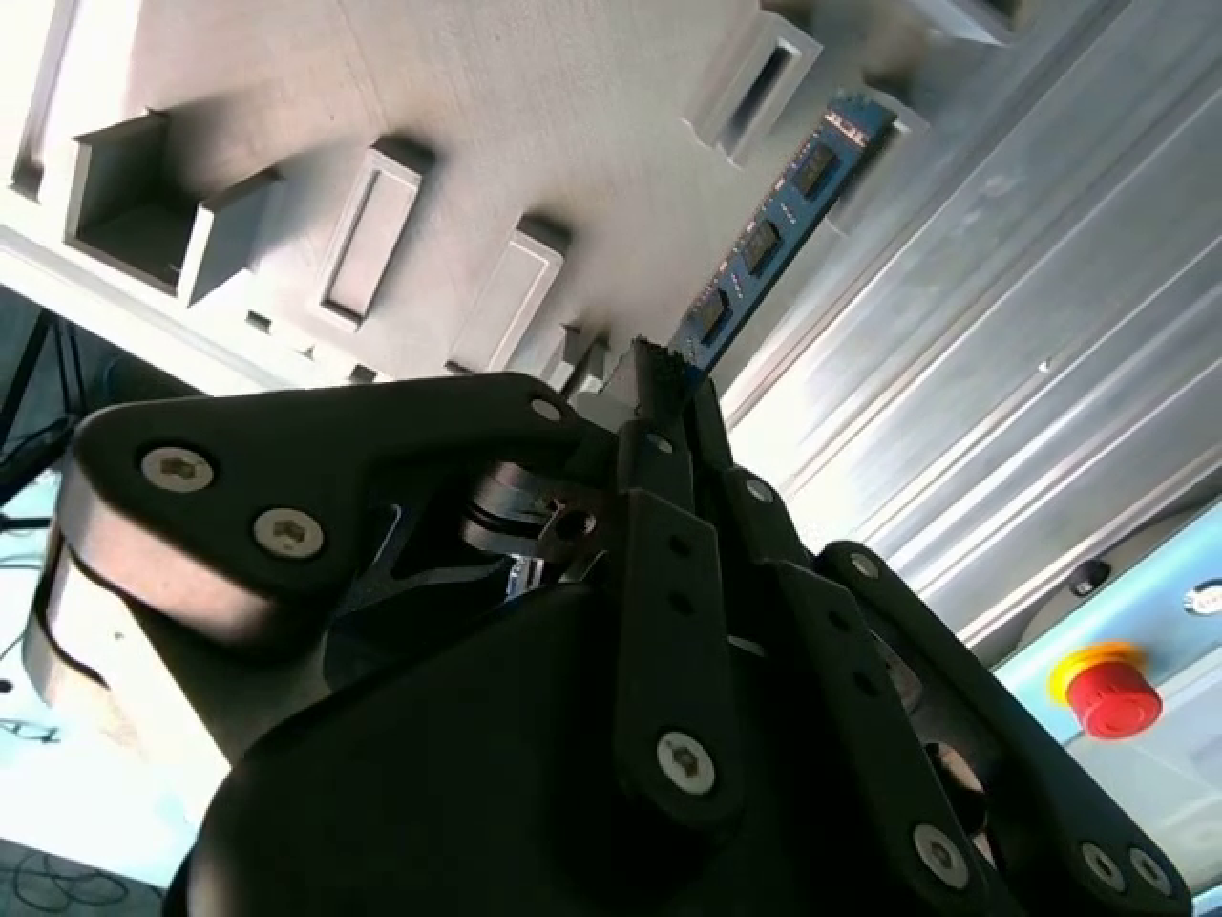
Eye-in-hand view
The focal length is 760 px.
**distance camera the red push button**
In camera coordinates, the red push button has a depth of 270 millimeters.

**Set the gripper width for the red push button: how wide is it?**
The real width of the red push button is roughly 27 millimeters.

